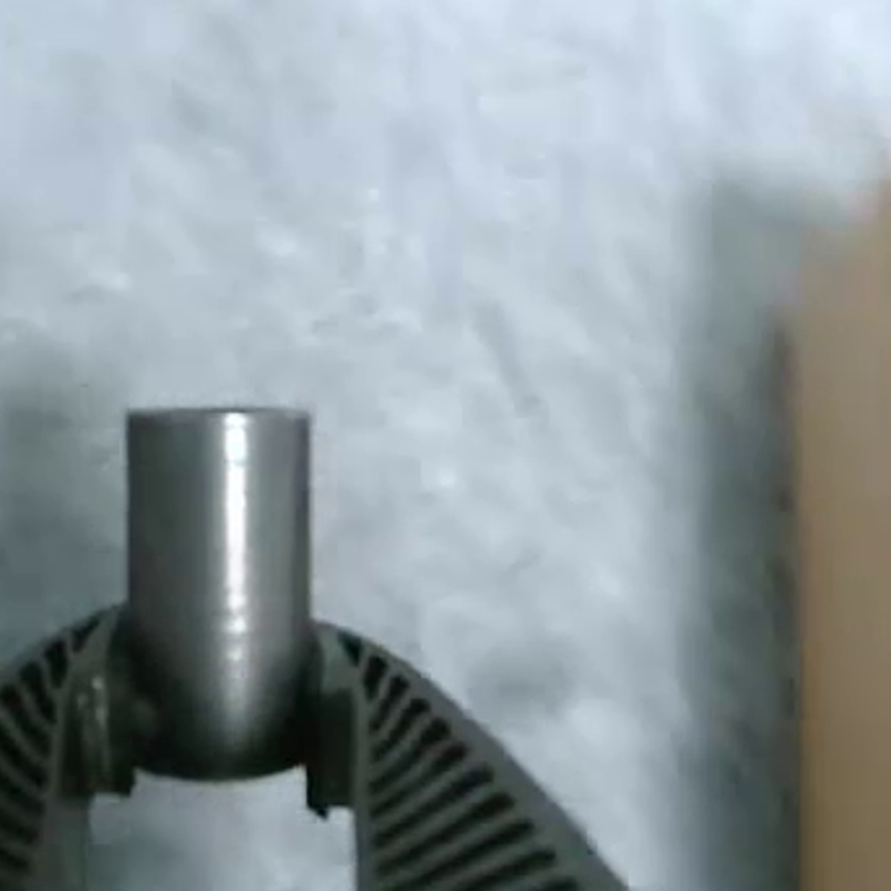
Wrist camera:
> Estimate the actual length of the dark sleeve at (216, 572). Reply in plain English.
Measured along its longest side, the dark sleeve at (216, 572) is about 3.6 centimeters.
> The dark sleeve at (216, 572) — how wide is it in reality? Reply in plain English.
The width across the dark sleeve at (216, 572) works out to 1.8 centimeters.
